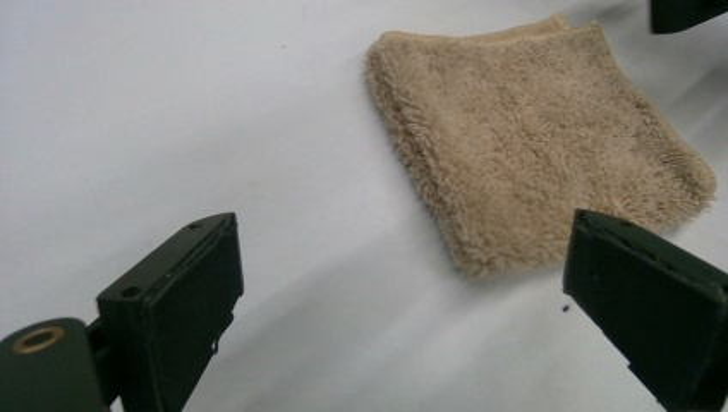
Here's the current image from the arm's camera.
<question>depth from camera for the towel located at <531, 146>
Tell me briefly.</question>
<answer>17.4 cm, roughly.</answer>
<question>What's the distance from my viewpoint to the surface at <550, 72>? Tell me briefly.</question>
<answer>20.0 cm or so.</answer>
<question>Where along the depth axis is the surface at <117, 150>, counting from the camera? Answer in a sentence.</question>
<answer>That's 15.5 cm.</answer>
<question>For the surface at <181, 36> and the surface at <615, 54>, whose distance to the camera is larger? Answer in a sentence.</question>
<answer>The surface at <615, 54> is further.</answer>
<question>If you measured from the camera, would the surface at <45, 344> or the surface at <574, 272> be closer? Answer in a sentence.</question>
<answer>That's the surface at <45, 344>.</answer>
